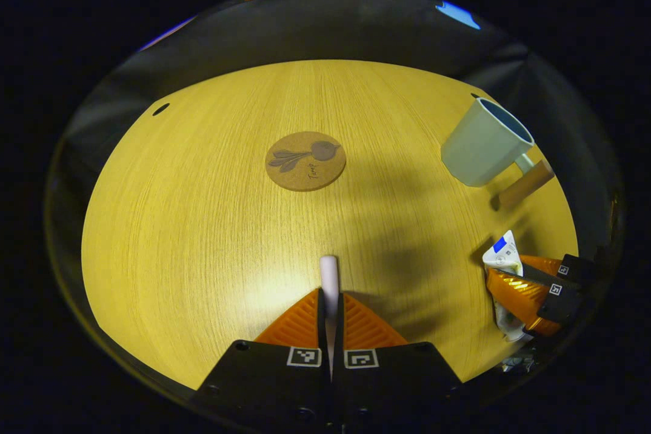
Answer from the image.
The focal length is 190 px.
Q: Let me know whether the round cork coaster near (305, 161) exceeds 2 in in width.
A: Yes.
